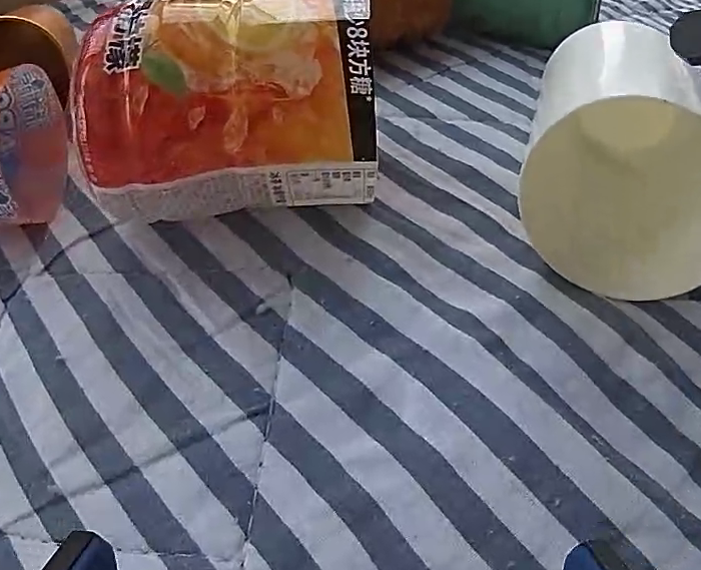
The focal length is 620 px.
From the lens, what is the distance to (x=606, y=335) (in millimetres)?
185

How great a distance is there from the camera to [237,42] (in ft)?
0.582

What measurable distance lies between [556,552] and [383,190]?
0.149 m

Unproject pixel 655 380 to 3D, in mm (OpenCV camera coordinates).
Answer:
(95, 27, 174)

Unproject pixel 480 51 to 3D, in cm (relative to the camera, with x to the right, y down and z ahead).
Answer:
(7.4, -13.6, 33.3)

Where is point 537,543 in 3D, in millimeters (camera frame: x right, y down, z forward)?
(47, 63, 139)

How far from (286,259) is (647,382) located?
126mm

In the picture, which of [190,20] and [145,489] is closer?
[145,489]

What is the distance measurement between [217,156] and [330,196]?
42 mm

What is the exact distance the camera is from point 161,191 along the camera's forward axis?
0.193m

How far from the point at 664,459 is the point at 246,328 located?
0.133 metres

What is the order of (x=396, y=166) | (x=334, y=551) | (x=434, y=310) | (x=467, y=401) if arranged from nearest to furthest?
(x=334, y=551) → (x=467, y=401) → (x=434, y=310) → (x=396, y=166)

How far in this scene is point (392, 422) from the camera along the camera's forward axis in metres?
0.166

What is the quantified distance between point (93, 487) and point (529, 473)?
0.390 ft

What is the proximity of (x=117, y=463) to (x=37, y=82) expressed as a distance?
15.9 centimetres

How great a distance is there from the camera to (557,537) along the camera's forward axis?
0.459ft

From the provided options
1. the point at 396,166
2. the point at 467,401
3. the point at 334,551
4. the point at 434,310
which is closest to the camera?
the point at 334,551

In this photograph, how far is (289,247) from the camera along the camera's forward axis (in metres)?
0.216

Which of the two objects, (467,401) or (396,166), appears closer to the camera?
(467,401)

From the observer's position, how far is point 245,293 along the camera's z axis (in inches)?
7.97

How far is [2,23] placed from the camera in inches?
9.28

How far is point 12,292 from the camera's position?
207 millimetres

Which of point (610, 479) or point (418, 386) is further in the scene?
point (418, 386)
